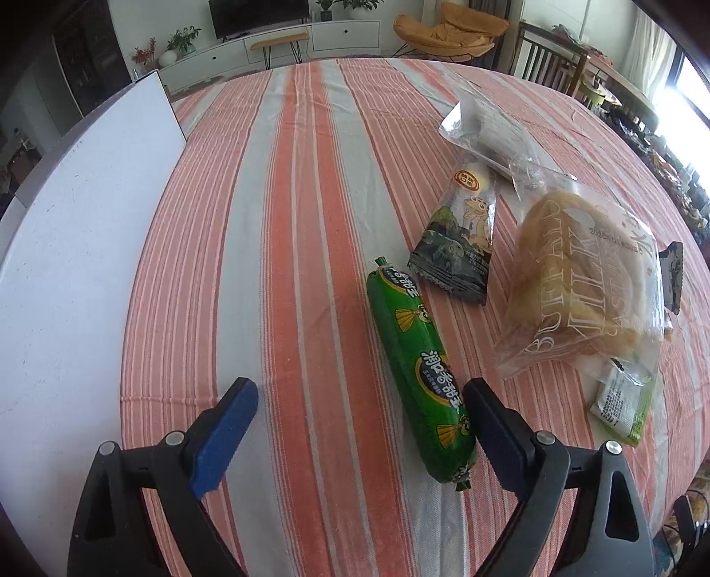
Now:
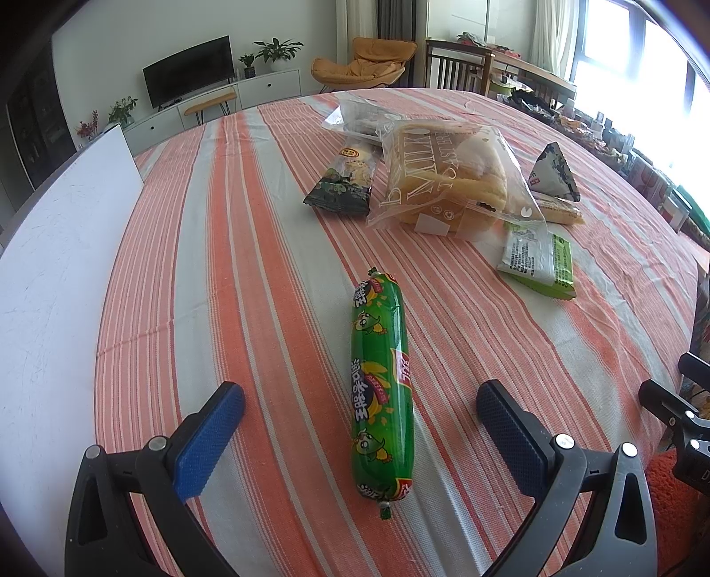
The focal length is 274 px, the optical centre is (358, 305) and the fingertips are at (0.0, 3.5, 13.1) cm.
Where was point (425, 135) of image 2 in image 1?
[591, 232]
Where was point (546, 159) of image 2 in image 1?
[666, 259]
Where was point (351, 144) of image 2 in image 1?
[467, 161]
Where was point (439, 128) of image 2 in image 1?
[603, 220]
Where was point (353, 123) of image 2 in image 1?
[475, 134]
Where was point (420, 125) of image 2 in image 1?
[582, 203]
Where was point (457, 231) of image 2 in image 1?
[573, 362]
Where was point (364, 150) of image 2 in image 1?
[484, 177]
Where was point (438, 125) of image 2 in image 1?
[601, 210]
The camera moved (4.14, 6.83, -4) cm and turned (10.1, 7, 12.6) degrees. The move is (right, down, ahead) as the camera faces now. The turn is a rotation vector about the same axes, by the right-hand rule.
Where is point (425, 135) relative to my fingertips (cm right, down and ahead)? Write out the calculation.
In image 1: (591, 232)
Lens distortion: large, but it mostly cancels out here
With the camera's turn undone = (591, 232) rotated by (-10.1, -7, -12.6) degrees = (517, 246)
Shift in y = 246 - 135 = 111 px
Pixels from centre = 246 - 305 = -59 px
Depth = (focal length * move down - pixels from centre * move ahead) / shift = (274 * 6.83 - (-59) * (-4)) / 111 = (1871.42 - 236) / 111 = 1635.42 / 111 = 14.7 cm
Right of the camera: about 4.3 cm
Down from the camera: about -10.9 cm
Offset = (right, down, depth) - fingertips = (4.3, -10.9, 14.7) - (0.0, 3.5, 13.1) = (4.3, -14.4, 1.6) cm
Would the fingertips close on that exact spot? no
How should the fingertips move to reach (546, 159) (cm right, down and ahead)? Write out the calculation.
In image 1: (666, 259)
Lens distortion: large, but it mostly cancels out here
With the camera's turn undone = (666, 259) rotated by (-10.1, -7, -12.6) degrees = (582, 256)
Shift in y = 256 - 159 = 97 px
Pixels from centre = 256 - 305 = -49 px
Depth = (focal length * move down - pixels from centre * move ahead) / shift = (274 * 6.83 - (-49) * (-4)) / 97 = (1871.42 - 196) / 97 = 1675.42 / 97 = 17.3 cm
Right of the camera: about 16.6 cm
Down from the camera: about -12.9 cm
Offset = (right, down, depth) - fingertips = (16.6, -12.9, 17.3) - (0.0, 3.5, 13.1) = (16.6, -16.4, 4.2) cm
Would the fingertips close on that exact spot? no
